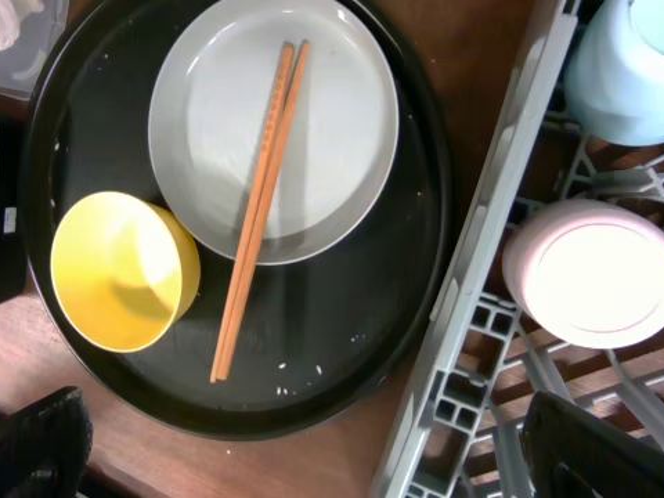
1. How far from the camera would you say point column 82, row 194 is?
379 mm
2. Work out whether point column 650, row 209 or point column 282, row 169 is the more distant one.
point column 282, row 169
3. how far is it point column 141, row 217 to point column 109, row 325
90 mm
